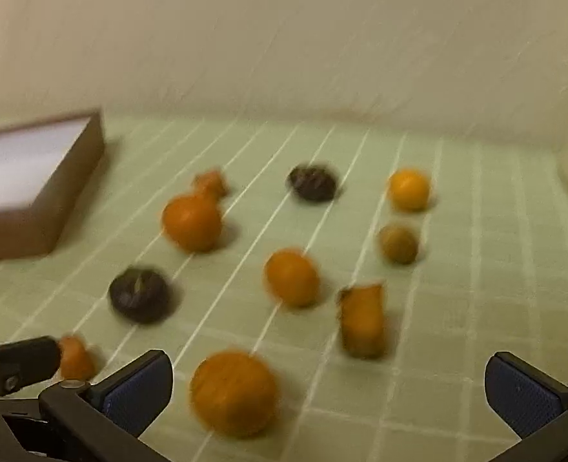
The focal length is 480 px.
Does the large orange at (235, 395) lie farther from the camera than the surface at (27, 26)? Answer yes or no.

no

How much distance lies between the large orange at (235, 395) and the surface at (328, 226), point to point?

18.1 cm

Is the surface at (290, 299) more remote from the camera than the surface at (152, 223)? Answer yes or no.

no

